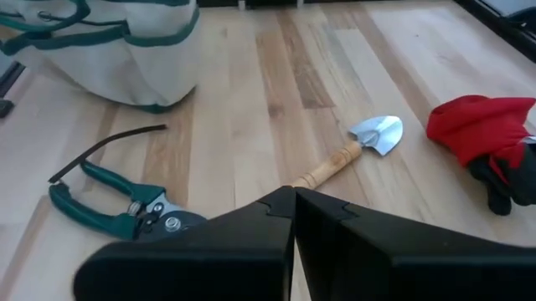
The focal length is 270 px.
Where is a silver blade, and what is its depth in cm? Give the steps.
Pixel: (378, 132)
Edges: (369, 120), (395, 146)
Apparent size = sqrt((395 - 369)^2 + (146 - 120)^2) = 37 px
True size: about 4.2 cm
Depth = focal length * true size / apparent size = 270 * 4.2 / 37 = 30.6 cm
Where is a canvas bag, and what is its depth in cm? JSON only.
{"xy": [112, 46], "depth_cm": 23.9}
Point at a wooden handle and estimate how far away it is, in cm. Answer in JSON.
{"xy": [311, 180], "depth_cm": 24.9}
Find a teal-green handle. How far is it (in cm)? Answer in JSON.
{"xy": [118, 226], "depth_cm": 21.7}
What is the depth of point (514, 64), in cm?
39.4
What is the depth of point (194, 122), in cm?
30.8
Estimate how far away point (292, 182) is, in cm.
24.7
